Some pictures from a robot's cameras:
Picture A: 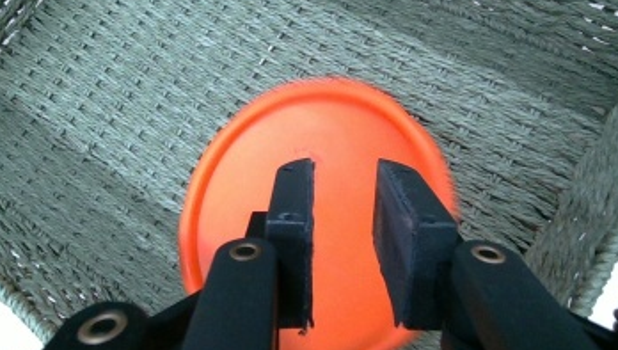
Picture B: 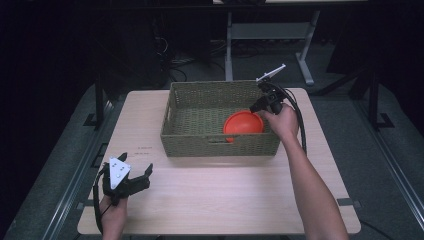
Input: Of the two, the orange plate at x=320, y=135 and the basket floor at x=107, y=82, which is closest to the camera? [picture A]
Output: orange plate
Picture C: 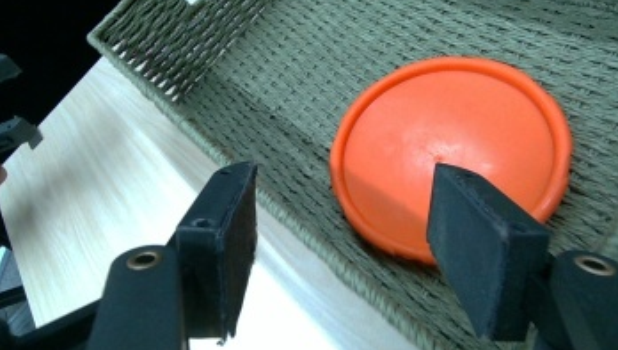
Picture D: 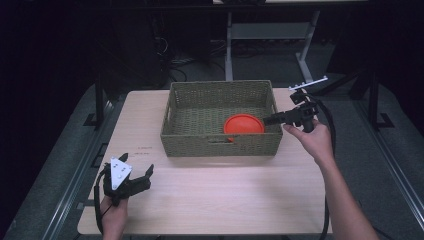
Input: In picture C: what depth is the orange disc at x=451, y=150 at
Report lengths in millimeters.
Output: 252
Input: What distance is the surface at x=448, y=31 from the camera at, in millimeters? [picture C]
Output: 315
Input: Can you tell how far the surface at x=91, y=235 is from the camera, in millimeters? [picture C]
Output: 408
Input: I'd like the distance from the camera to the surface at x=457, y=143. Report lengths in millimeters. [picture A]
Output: 214
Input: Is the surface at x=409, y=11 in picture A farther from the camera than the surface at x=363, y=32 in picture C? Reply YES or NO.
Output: NO
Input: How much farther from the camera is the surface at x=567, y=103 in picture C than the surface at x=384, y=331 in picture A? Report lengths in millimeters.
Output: 70
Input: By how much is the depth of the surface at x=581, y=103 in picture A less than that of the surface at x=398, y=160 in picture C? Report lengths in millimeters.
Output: 58
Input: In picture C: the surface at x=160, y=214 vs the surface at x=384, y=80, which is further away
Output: surface at x=160, y=214
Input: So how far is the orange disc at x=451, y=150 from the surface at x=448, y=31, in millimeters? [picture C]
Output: 123
